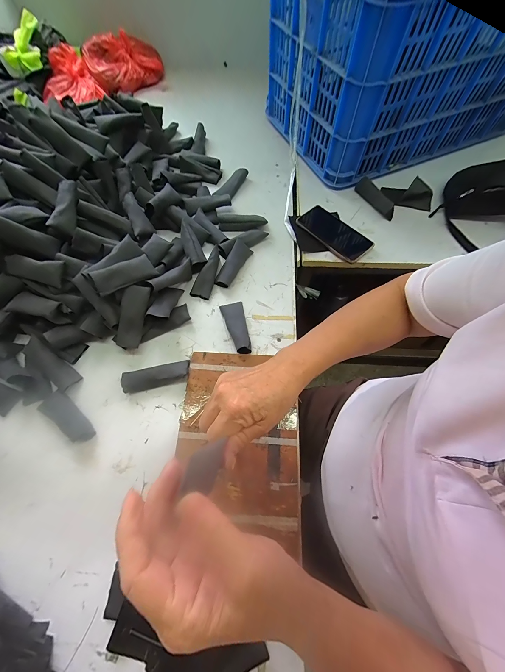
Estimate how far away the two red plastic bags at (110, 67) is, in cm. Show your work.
Endpoints: (43, 89), (164, 66)
Actual size ~ 36.7 cm
Apparent size = sqrt((164 - 43)**2 + (89 - 66)**2) = 123 px
Focal length ~ 260 px
Distance from the camera = focal length * actual size / apparent size = 260 * 36.7 / 123 = 77.6 cm
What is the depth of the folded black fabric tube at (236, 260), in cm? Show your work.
Endpoints: (245, 243), (221, 287)
Actual size ~ 9.9 cm
Apparent size = sqrt((245 - 221)**2 + (287 - 243)**2) = 50 px
Distance from the camera = focal length * actual size / apparent size = 260 * 9.9 / 50 = 51.5 cm
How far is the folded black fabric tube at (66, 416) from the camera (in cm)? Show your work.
Endpoints: (47, 397), (90, 439)
Actual size ~ 9.5 cm
Apparent size = sqrt((90 - 47)**2 + (439 - 397)**2) = 60 px
Distance from the camera = focal length * actual size / apparent size = 260 * 9.5 / 60 = 41.2 cm
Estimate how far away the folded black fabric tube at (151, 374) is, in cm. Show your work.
Endpoints: (121, 384), (189, 369)
Actual size ~ 11.4 cm
Apparent size = sqrt((189 - 121)**2 + (384 - 369)**2) = 70 px
Distance from the camera = focal length * actual size / apparent size = 260 * 11.4 / 70 = 42.3 cm
